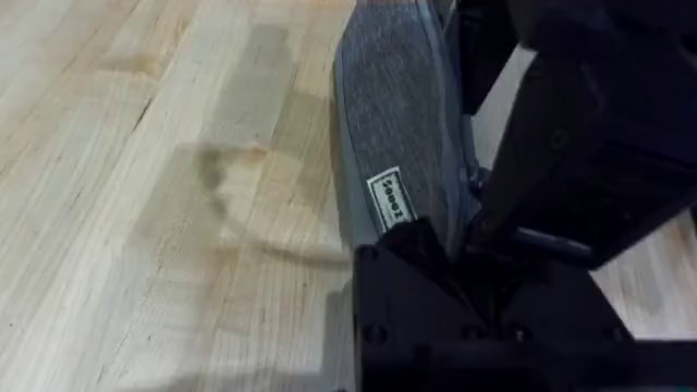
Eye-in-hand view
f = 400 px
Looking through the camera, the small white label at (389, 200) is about 0.22 metres away.
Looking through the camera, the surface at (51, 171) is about 0.25 metres away.
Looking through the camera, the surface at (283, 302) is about 0.23 metres away.
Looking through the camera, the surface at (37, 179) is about 0.24 metres away.
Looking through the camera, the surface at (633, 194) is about 0.09 metres away.
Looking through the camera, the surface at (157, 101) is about 0.28 metres away.
